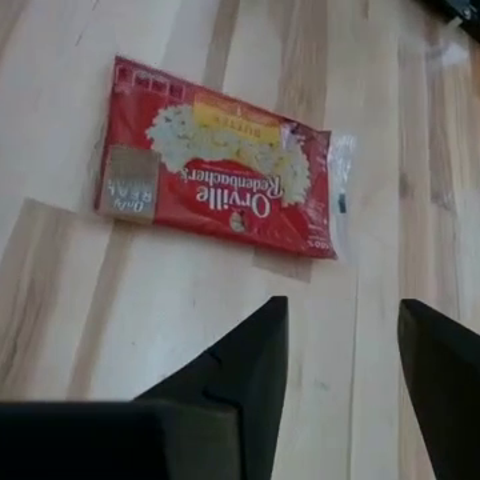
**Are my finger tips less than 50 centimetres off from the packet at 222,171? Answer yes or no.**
Yes.

